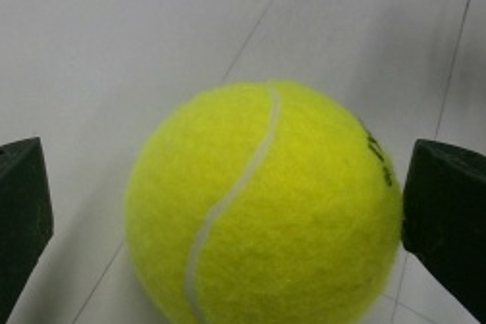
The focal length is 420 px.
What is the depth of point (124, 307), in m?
0.122
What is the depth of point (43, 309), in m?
0.116
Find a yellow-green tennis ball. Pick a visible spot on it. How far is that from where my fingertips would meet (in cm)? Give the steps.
Where the fingertips would meet: pixel (216, 178), depth: about 10.8 cm
Yellow-green tennis ball: pixel (265, 203), depth: about 7.6 cm
Ahead = object depth - fingertip depth = 7.6 - 10.8 = -3.2 cm
Right of the fingertips: about 0.7 cm
Down from the fingertips: about 0.6 cm
Total distance = sqrt(ahead^2 + right^2 + down^2) = sqrt((-3.2)^2 + 0.7^2 + 0.6^2) = 3.3 cm
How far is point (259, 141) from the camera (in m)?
0.080
